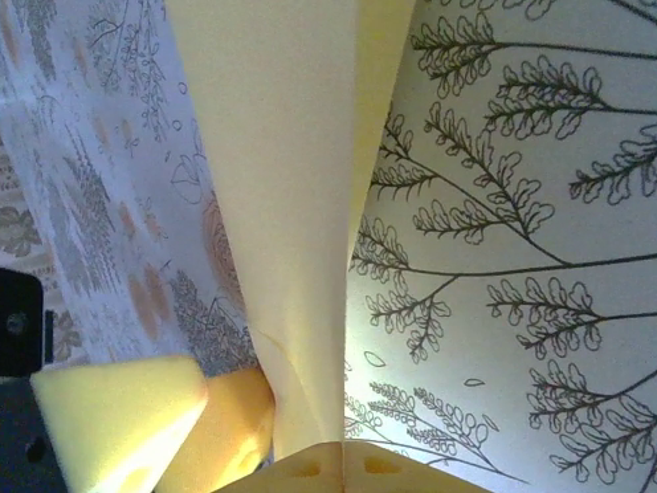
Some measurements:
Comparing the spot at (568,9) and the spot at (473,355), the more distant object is the spot at (473,355).
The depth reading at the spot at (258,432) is 16.6 centimeters.
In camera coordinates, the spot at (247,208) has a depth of 12.9 centimeters.
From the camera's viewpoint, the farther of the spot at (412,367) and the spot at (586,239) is the spot at (412,367).
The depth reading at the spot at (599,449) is 7.7 centimeters.
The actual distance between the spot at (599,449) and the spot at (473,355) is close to 2.5 centimeters.
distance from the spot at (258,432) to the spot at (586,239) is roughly 12.8 centimeters
